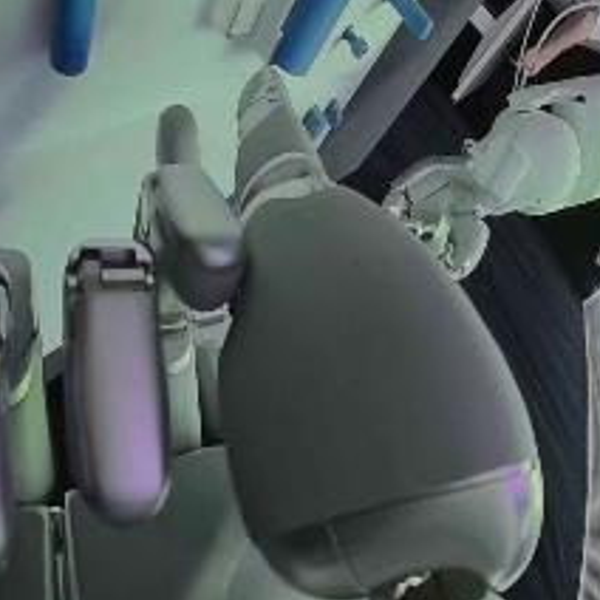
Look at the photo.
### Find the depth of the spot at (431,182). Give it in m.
About 0.426m.

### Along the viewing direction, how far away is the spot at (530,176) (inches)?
That's 13.8in.

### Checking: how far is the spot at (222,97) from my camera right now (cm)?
Close to 22.0cm.

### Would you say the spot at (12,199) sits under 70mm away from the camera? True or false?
False

